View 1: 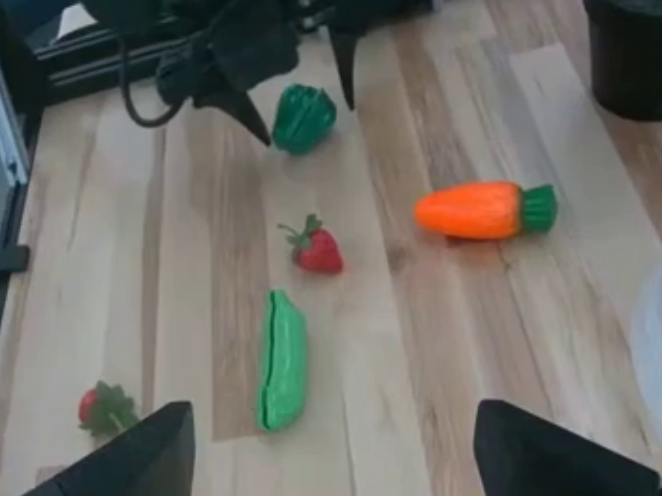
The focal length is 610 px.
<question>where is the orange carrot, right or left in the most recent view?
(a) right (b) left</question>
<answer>(a) right</answer>
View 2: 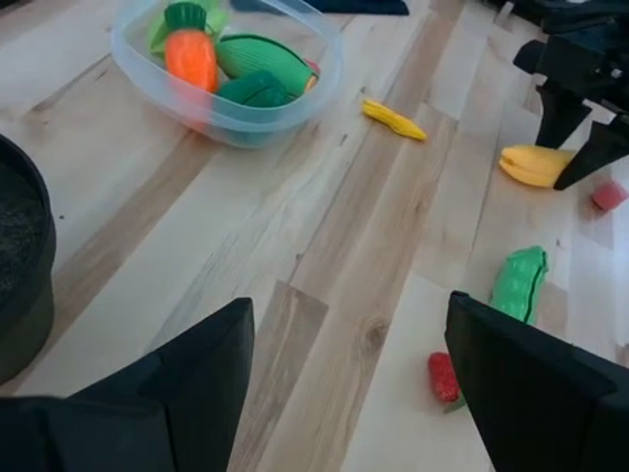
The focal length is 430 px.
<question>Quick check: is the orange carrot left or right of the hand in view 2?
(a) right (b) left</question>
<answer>(b) left</answer>
